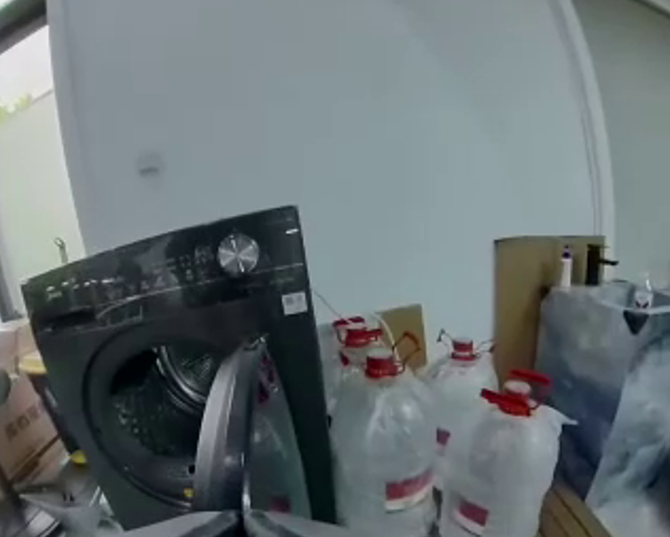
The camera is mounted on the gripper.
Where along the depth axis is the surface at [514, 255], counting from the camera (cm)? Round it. 144 cm
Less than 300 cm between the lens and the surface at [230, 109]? yes
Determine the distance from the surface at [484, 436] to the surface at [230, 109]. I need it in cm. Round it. 141 cm
